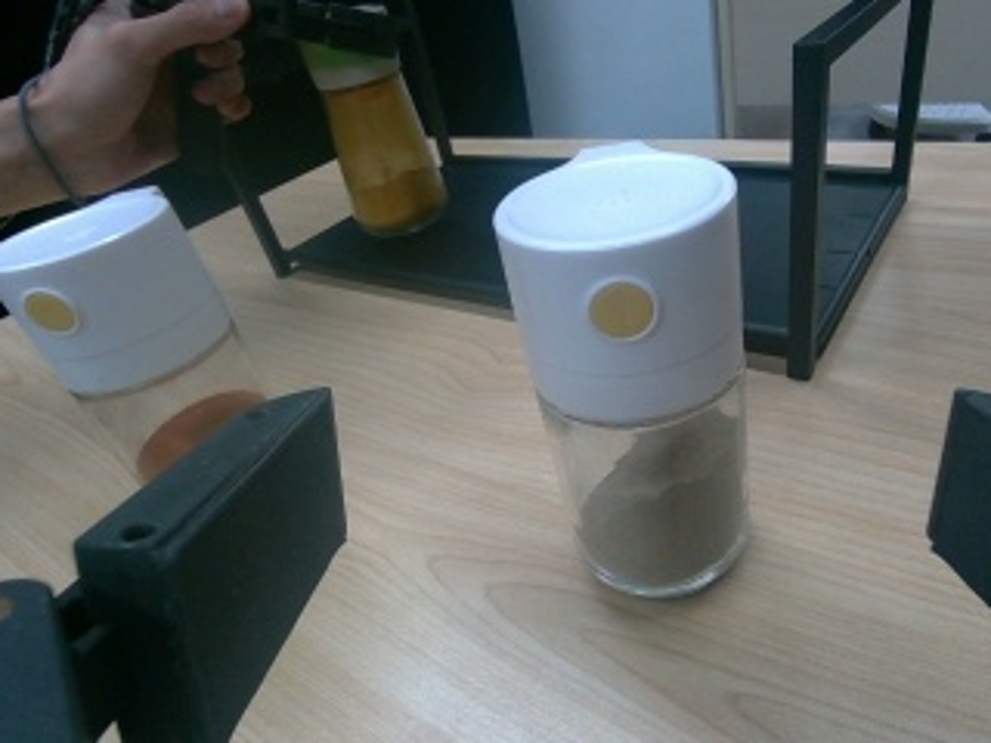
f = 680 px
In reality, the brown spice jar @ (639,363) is 0.06 metres wide.
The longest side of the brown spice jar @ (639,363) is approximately 0.14 metres.
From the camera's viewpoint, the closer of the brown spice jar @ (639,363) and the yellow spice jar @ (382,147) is the brown spice jar.
